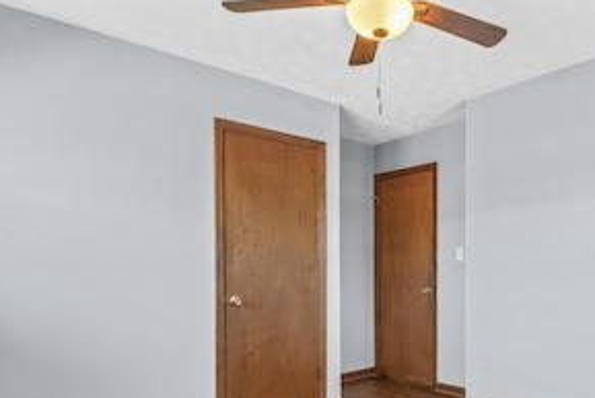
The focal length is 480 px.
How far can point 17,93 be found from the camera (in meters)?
2.99

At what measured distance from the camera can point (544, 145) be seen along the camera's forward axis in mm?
3075

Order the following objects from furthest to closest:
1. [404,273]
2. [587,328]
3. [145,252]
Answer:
[404,273] > [145,252] > [587,328]

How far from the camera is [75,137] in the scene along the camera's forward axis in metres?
3.09

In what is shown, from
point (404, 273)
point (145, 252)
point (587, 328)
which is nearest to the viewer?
point (587, 328)

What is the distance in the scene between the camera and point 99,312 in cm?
301

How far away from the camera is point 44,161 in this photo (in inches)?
118

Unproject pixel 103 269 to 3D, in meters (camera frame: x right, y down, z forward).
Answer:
(-1.02, 0.43, 3.06)

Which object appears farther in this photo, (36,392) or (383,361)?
(383,361)

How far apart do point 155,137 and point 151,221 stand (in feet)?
1.66

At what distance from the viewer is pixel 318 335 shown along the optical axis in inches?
145

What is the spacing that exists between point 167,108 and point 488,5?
78.4 inches

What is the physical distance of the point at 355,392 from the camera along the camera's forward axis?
4.20 metres

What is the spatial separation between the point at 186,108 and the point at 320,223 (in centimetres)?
118

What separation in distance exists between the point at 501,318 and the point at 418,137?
2076 millimetres

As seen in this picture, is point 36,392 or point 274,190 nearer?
point 36,392

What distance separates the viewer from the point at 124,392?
2999 mm

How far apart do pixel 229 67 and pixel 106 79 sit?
0.71m

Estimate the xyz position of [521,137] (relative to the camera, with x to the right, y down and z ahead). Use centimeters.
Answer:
(161, -45, 325)

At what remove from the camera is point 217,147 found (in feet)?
11.4

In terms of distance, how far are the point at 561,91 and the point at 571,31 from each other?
1.88 ft

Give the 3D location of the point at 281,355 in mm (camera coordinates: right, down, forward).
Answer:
(-91, 1159, 3536)
